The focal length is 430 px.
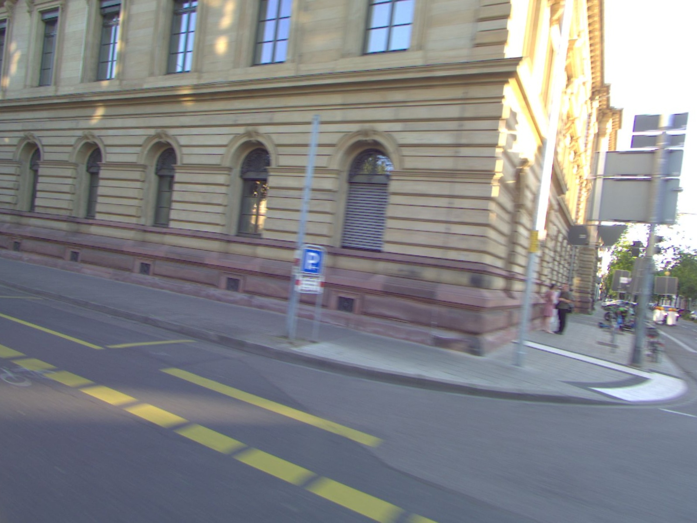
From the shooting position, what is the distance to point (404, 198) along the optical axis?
9.80 metres

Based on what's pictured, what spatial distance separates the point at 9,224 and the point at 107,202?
5.44 meters

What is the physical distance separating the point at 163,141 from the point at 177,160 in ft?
2.14

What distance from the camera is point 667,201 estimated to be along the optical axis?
10.8 m

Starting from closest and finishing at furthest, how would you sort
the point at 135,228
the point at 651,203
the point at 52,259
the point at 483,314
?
the point at 483,314, the point at 651,203, the point at 135,228, the point at 52,259

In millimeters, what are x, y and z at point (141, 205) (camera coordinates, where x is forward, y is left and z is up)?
(13662, 6523, 1677)

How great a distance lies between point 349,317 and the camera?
999 cm

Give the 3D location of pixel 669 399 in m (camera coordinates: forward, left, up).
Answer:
(7.92, -6.00, -2.48)

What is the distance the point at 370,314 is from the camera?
977 centimetres

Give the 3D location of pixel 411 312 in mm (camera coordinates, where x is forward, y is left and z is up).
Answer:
(9316, -1373, -1073)

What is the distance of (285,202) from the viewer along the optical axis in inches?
437

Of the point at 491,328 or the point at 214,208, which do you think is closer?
the point at 491,328

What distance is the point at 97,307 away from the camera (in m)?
9.39

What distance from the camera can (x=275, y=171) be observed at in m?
11.3

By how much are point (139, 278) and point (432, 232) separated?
8.96 metres

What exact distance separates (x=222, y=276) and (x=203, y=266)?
78cm

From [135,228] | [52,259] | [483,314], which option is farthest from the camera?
[52,259]

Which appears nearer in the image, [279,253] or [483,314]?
[483,314]

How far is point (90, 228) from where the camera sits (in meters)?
15.0

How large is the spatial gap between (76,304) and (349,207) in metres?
6.67

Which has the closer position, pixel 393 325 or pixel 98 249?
pixel 393 325

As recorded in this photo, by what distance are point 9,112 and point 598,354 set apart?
2210 cm

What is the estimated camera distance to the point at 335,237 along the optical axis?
35.5 ft
